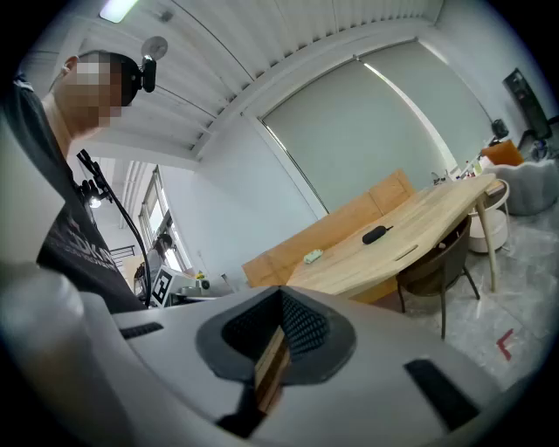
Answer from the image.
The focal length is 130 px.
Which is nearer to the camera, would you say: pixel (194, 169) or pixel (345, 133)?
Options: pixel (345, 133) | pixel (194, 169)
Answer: pixel (345, 133)
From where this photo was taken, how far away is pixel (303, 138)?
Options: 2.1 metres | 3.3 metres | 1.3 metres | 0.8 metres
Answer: 1.3 metres
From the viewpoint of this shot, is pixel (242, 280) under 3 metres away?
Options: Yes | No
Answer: Yes
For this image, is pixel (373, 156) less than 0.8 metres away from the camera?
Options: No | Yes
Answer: No
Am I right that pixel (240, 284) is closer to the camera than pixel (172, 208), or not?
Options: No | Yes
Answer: Yes
